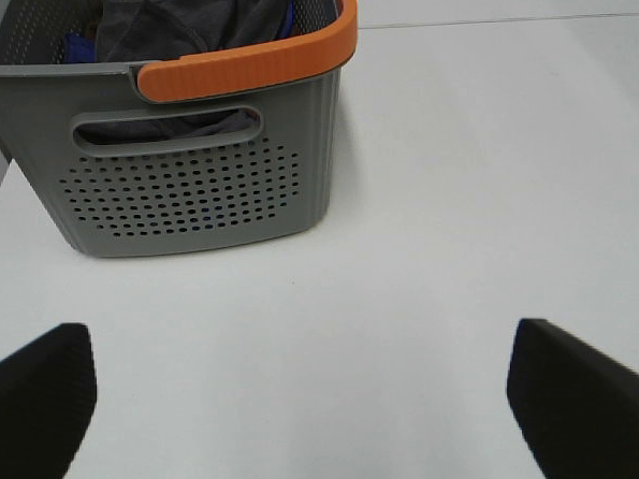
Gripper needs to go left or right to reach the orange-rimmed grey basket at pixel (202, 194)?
Left, that's it.
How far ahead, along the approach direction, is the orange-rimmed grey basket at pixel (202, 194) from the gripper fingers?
That'd be 275 millimetres.
